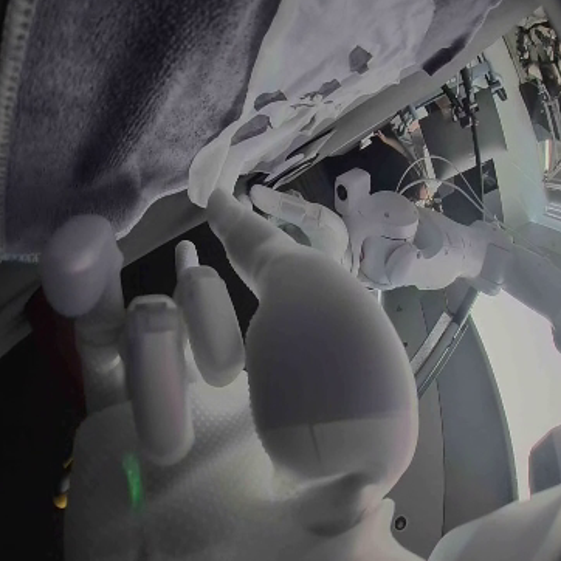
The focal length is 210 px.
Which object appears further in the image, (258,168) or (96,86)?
(258,168)

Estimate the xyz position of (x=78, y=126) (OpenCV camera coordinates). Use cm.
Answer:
(-6.6, -4.3, 4.1)

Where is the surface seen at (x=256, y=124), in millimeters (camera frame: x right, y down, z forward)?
(-16, -97, 145)

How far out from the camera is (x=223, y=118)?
10.7 centimetres

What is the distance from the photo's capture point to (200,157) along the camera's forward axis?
0.13 meters

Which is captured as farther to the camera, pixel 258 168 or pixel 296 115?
pixel 258 168

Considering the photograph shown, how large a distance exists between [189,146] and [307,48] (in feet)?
0.27

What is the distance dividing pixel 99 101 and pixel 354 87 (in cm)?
21.7

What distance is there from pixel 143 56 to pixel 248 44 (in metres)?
0.04

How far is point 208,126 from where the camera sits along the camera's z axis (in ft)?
0.34

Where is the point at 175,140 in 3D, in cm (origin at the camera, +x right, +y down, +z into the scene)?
(-5.5, -6.2, 9.4)

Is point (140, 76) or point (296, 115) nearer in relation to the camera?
point (140, 76)

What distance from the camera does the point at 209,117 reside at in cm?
9.6

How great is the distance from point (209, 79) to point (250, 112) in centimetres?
5.5

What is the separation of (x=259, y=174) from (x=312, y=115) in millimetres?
152

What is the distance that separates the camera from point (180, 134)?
92 mm

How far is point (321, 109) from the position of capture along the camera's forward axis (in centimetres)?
19.3

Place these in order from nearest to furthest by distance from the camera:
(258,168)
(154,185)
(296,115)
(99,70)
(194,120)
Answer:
1. (99,70)
2. (194,120)
3. (154,185)
4. (296,115)
5. (258,168)

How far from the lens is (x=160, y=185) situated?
12.7 centimetres

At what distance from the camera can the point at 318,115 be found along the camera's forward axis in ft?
0.68

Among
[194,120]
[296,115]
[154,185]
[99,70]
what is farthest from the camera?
[296,115]

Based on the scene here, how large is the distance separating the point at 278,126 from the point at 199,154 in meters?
0.08

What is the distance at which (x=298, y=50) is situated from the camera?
0.274 ft
